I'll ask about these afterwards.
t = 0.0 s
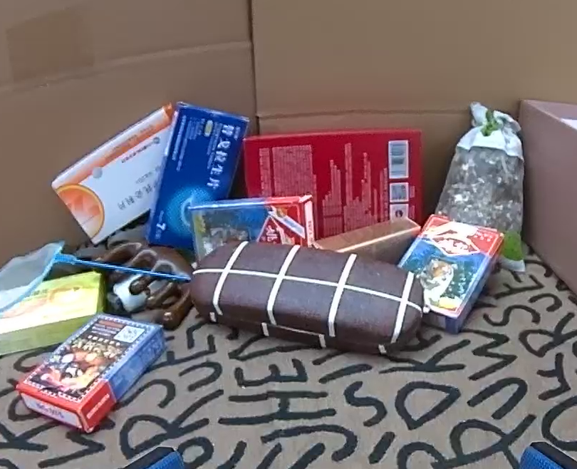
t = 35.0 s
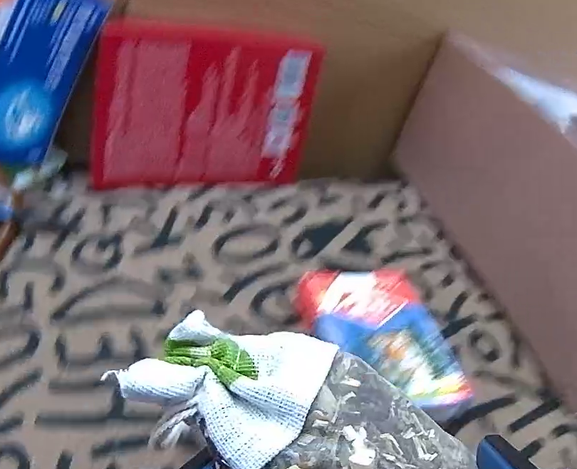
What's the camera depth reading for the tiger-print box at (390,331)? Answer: 25.0 cm.
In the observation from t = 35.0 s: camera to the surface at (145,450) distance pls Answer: 19.0 cm.
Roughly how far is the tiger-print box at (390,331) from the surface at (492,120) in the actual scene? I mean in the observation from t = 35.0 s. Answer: 16.2 cm.
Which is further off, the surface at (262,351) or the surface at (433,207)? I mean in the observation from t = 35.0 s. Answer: The surface at (433,207).
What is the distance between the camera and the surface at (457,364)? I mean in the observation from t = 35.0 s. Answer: 24.1 cm.
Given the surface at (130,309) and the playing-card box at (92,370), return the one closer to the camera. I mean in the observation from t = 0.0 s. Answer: The playing-card box at (92,370).
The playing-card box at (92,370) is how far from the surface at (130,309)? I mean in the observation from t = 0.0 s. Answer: 9.5 cm.
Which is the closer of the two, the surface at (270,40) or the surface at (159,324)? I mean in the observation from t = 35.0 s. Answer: The surface at (159,324).
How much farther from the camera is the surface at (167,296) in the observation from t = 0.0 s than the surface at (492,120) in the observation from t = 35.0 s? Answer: 6.0 cm.
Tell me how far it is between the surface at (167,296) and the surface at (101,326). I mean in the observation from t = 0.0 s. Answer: 5.7 cm.
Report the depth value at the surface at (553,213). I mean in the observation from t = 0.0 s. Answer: 38.4 cm.
